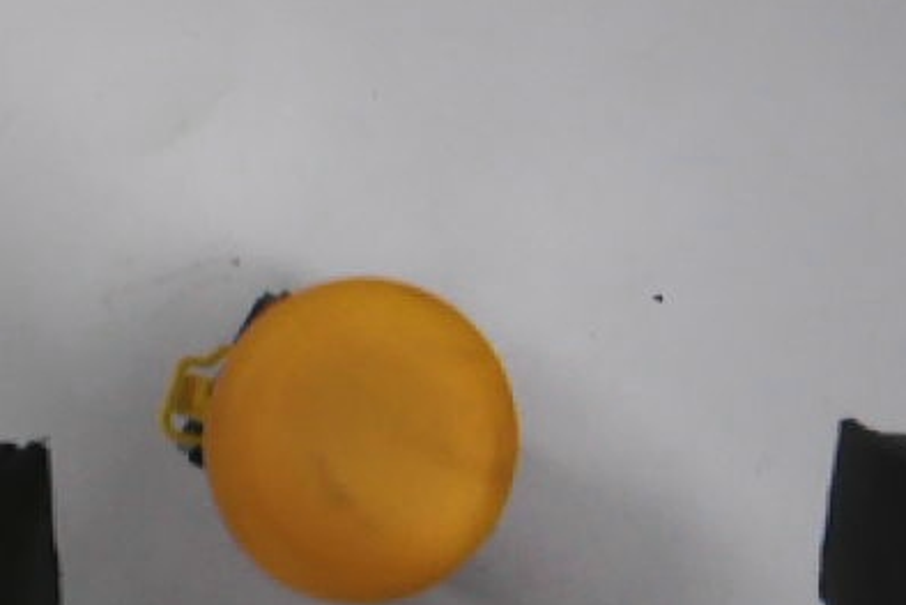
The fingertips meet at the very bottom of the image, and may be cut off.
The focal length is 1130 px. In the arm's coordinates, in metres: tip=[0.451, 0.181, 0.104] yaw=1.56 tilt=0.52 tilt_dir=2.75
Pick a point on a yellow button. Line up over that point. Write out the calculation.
Yellow button: pixel (359, 431)
Where the gripper would land: (397, 551)
Error right in the picture ≈ -0.005 m
Error up in the picture ≈ 0.014 m
Picture right, in the arm's axes = (cos(yaw), sin(yaw)) = (cos(1.56), sin(1.56)) = (0.011, 1.000)
Picture up, in the arm's axes = (-sin(yaw), cos(yaw)) = (-1.000, 0.011)
Move = error right · picture right + error up · picture up = -0.005 · (0.011, 1.000) + 0.014 · (-1.000, 0.011) = (-0.014, -0.005) m
New position = tip + move = (0.451, 0.181) + (-0.014, -0.005) = (0.437, 0.176) m
Length of the move = √((-0.014)² + (-0.005)²) = 0.015 m
Lined up to begin with (within 0.02 m)? 0.015 < 0.02, so yes
